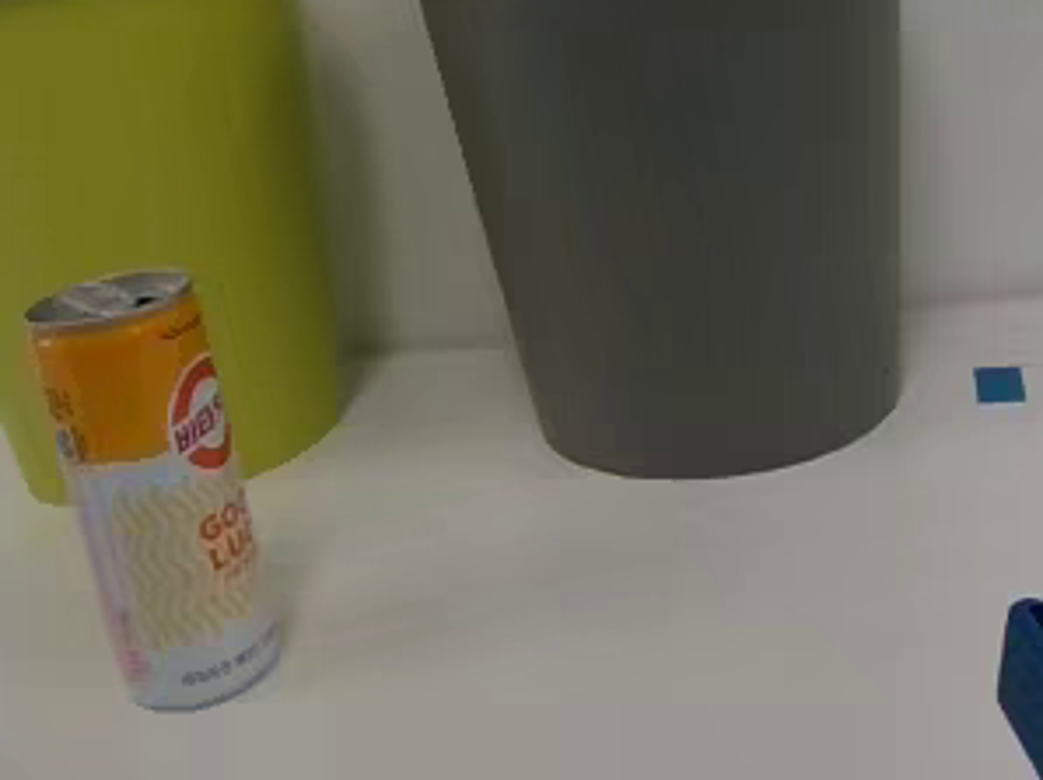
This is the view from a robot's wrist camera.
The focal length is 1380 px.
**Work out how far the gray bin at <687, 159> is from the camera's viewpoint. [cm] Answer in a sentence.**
From the viewpoint of this photo, the gray bin at <687, 159> is 48.9 cm away.

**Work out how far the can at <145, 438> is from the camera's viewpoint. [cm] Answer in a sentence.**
From the viewpoint of this photo, the can at <145, 438> is 41.1 cm away.

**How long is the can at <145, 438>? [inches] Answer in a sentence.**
The estimated length of the can at <145, 438> is 5.5 in.

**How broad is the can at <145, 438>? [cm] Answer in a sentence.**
The estimated width of the can at <145, 438> is 4.8 cm.

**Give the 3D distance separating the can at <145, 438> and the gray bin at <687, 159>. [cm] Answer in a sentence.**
distance from the can at <145, 438> to the gray bin at <687, 159> is roughly 21.0 cm

